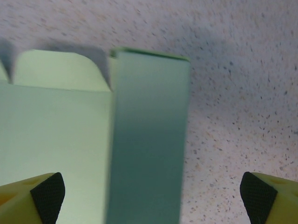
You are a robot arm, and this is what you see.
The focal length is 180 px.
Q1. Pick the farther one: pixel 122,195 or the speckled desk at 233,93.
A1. The speckled desk at 233,93.

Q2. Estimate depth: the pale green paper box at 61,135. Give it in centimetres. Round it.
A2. 18cm.

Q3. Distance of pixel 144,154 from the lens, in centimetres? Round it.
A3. Pixel 144,154 sits about 10cm away.

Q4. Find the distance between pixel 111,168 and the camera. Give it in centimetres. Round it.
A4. It's about 9cm away.

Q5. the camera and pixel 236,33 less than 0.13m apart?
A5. no

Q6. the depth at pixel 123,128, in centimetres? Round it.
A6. About 9cm.

